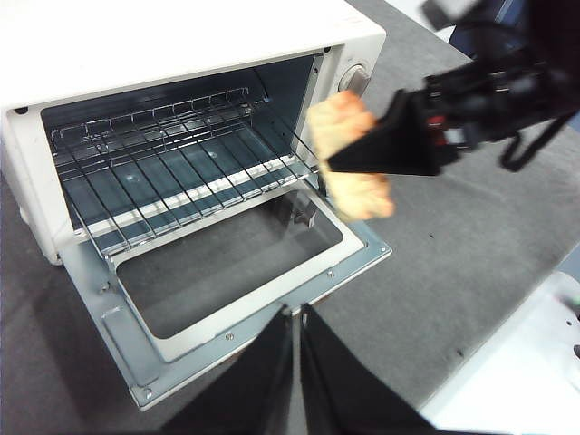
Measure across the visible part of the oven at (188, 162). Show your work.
True size: about 38.4 cm
Edge pixels: (44, 253), (382, 42)
Apparent size = sqrt((382 - 44)^2 + (253 - 42)^2) = 398 px
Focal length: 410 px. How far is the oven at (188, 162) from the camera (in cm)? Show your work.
Distance from the camera = focal length * true size / apparent size = 410 * 38.4 / 398 = 39.6 cm
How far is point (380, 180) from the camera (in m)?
0.33
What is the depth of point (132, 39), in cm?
30.1
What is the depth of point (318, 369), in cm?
8.4
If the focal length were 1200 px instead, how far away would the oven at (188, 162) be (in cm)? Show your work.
Distance from the camera = focal length * true size / apparent size = 1200 * 38.4 / 398 = 115.8 cm
